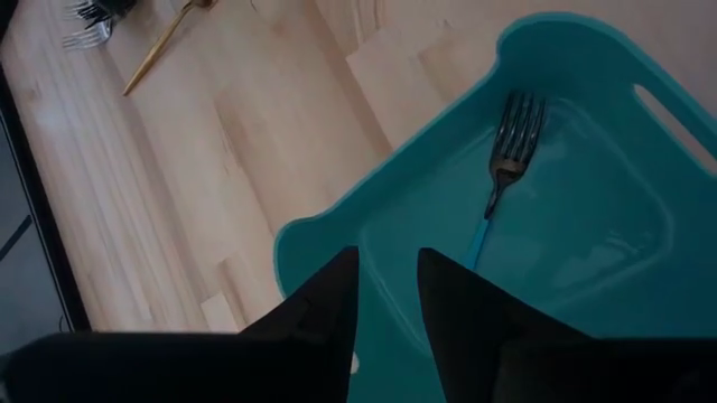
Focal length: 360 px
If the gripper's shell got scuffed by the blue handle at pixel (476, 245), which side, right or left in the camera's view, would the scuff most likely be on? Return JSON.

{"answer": "right"}

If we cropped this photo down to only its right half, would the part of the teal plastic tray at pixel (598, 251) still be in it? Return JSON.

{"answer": "yes"}

